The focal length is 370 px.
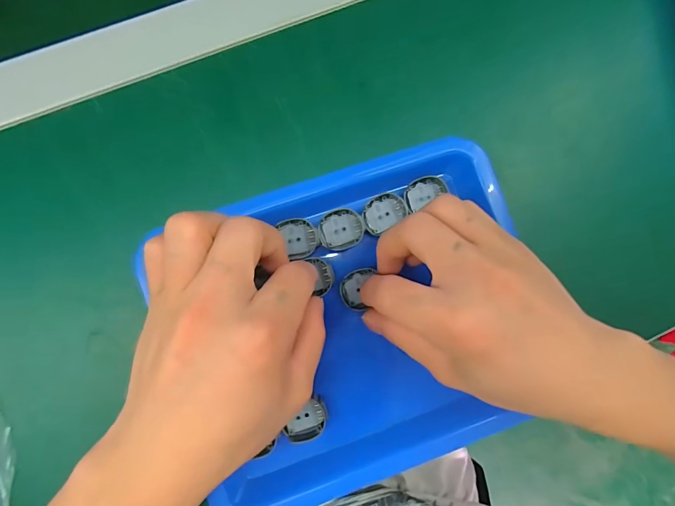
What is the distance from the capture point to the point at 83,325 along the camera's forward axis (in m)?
0.230

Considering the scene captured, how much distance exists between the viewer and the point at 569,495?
916 millimetres

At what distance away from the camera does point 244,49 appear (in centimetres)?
25.1

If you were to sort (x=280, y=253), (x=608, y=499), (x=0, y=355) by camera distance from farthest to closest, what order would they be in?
(x=608, y=499) > (x=0, y=355) > (x=280, y=253)

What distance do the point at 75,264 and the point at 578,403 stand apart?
11.46 inches

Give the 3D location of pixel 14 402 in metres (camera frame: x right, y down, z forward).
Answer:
(-0.192, 0.089, 0.221)

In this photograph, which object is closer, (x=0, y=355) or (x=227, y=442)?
(x=227, y=442)

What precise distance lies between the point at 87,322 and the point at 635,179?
44.4 centimetres

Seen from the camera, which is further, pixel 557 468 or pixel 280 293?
pixel 557 468

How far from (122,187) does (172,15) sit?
0.118 m

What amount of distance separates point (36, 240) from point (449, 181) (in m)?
0.267

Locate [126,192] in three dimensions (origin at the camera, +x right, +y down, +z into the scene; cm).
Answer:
(-13.8, -4.0, 24.2)

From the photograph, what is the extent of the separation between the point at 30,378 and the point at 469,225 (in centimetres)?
26.8

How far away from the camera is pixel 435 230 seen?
0.589ft

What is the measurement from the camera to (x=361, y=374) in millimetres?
232

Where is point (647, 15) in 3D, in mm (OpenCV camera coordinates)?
(236, -181, 282)

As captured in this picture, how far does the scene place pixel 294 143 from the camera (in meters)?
0.254

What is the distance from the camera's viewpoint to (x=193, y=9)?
244 millimetres

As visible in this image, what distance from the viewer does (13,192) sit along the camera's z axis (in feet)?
0.761

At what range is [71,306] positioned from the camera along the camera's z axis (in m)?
0.231

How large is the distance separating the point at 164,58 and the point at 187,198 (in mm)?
101

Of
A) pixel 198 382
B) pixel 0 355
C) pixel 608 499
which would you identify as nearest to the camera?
pixel 198 382
